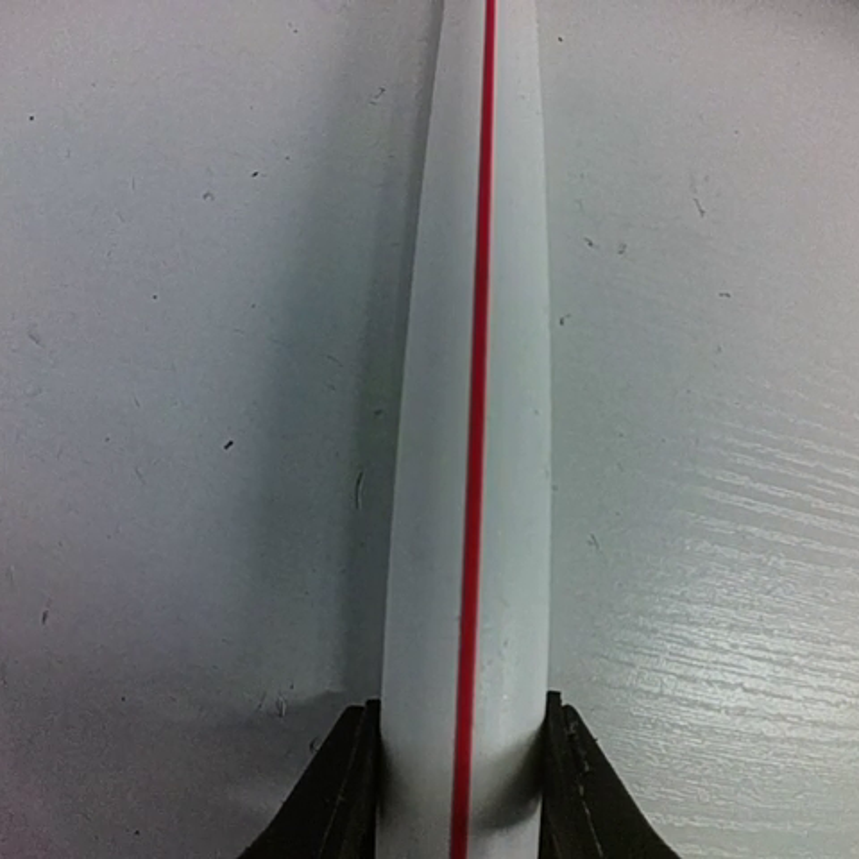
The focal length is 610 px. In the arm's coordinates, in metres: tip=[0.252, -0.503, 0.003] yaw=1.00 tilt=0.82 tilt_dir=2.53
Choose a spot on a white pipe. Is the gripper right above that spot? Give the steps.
White pipe: at (426, 571)
Going straight down, the gripper lands at: (465, 723)
Gap right in the picture ≈ -0.006 m
Gap up in the picture ≈ 0.027 m
Picture right, in the arm's axes = (cos(yaw), sin(yaw)) = (cos(1.00), sin(1.00)) = (0.540, 0.841)
Picture up, in the arm's axes = (-sin(yaw), cos(yaw)) = (-0.841, 0.540)
Move = gap right * picture right + gap up * picture up = -0.006 * (0.540, 0.841) + 0.027 * (-0.841, 0.540) = (-0.026, 0.010) m
Target = tip + move = (0.252, -0.503) + (-0.026, 0.010) = (0.226, -0.493) m
Distance to move = sqrt((-0.026)^2 + 0.010^2) = 0.028 m
Lined up (within 0.02 m)? 0.028 >= 0.02, so no
